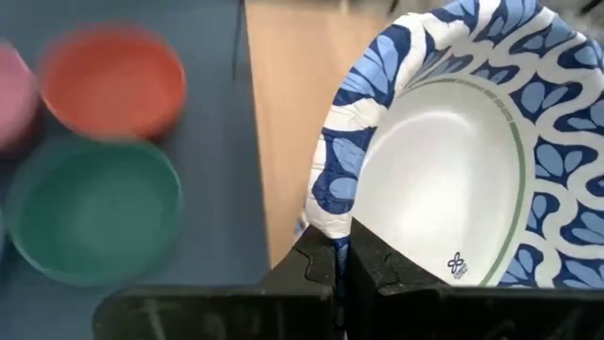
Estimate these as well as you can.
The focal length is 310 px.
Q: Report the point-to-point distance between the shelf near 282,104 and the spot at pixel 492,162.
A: approximately 21.7 cm
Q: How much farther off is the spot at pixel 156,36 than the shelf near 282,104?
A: approximately 17.5 cm
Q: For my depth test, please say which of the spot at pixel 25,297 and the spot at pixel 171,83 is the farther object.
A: the spot at pixel 171,83
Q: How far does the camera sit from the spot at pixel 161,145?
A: approximately 43.2 cm
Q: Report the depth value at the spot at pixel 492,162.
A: approximately 16.9 cm
